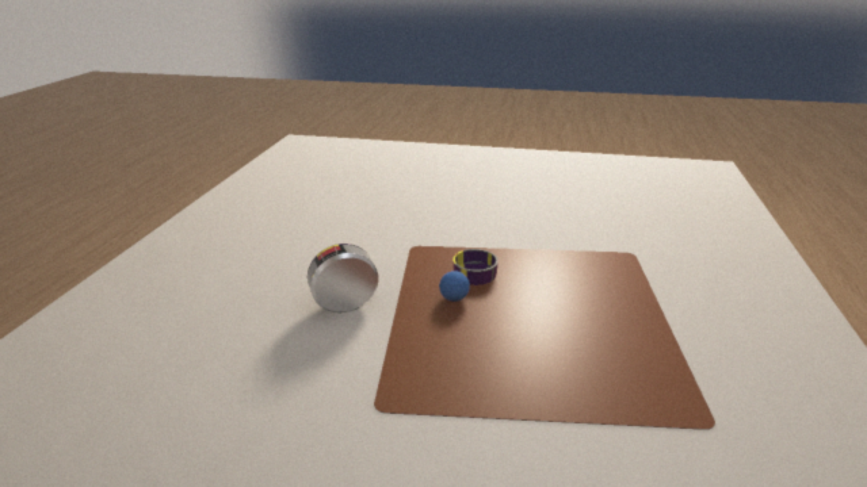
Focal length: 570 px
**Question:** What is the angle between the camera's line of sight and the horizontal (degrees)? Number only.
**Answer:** 28

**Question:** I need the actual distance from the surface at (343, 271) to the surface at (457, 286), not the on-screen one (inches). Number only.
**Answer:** 5.6

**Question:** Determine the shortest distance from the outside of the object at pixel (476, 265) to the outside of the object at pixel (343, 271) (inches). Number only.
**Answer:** 4.6

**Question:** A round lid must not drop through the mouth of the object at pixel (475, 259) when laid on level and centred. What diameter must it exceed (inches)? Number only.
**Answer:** 2.2

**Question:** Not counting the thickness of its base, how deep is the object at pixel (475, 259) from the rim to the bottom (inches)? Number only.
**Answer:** 0.8

